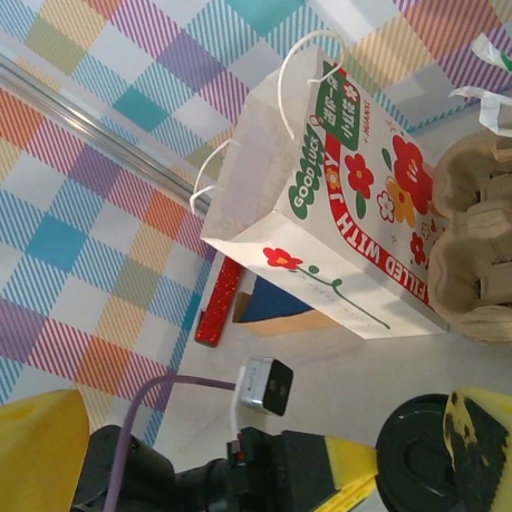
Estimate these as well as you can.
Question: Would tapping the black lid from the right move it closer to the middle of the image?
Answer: yes

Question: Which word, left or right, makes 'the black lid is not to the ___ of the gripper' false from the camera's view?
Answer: right

